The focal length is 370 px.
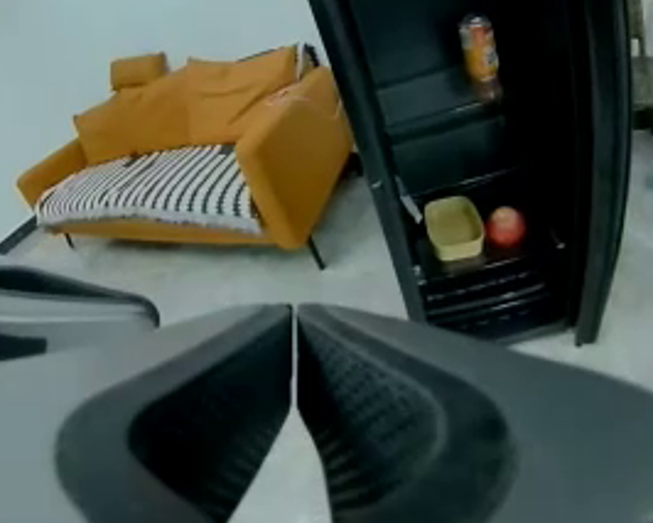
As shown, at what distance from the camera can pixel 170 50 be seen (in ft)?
4.81

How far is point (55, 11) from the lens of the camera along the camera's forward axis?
1428mm

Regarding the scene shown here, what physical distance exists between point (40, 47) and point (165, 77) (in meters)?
1.09

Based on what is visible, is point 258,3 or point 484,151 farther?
point 258,3

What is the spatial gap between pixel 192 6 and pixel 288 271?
1214 mm

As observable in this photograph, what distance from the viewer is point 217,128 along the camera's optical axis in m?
1.41

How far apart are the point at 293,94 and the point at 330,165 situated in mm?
312

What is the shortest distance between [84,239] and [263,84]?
5.322 ft

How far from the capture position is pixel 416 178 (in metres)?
0.92

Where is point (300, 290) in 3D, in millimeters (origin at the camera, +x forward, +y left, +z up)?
(1292, 85, -100)

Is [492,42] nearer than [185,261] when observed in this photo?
Yes

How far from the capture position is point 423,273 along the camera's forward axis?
2.714 feet

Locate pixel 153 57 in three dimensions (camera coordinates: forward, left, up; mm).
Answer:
(1498, 861, 955)

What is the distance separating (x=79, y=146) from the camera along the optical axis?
1890 millimetres

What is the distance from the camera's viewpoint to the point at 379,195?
607 millimetres

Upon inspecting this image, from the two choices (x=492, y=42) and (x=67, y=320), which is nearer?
(x=67, y=320)

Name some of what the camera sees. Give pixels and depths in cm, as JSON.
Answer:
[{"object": "yellow container", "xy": [452, 232], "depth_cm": 85.9}, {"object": "fridge", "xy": [452, 65], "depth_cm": 72.0}]

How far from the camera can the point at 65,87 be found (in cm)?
177.2
